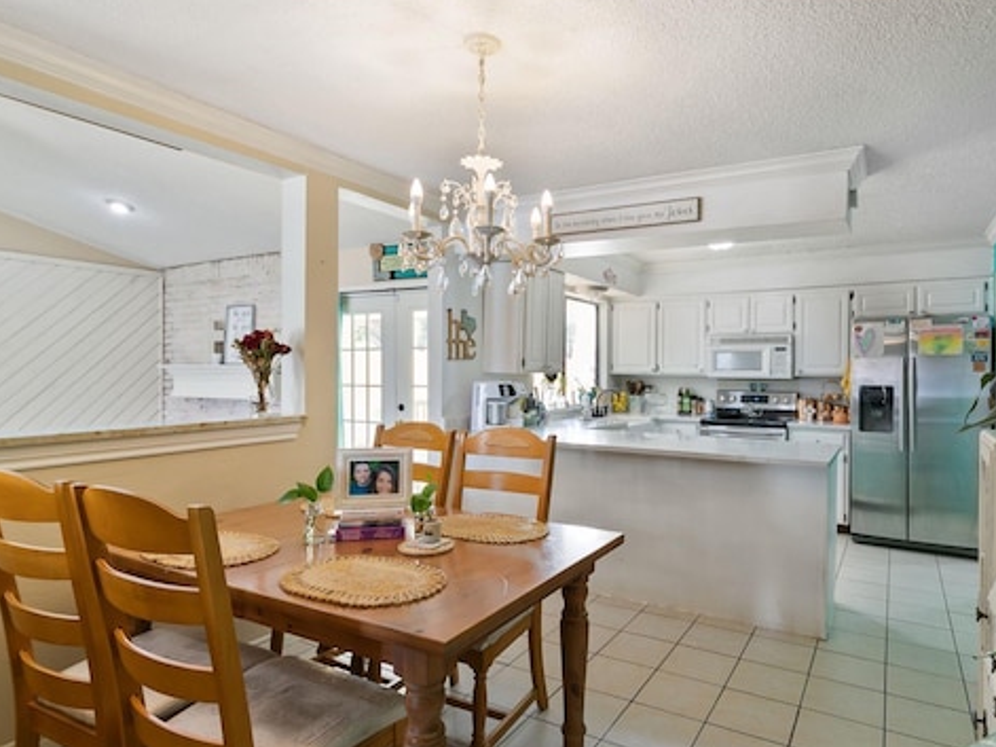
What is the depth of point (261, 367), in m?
2.76
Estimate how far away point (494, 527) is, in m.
2.06
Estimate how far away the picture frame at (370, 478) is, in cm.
196.9
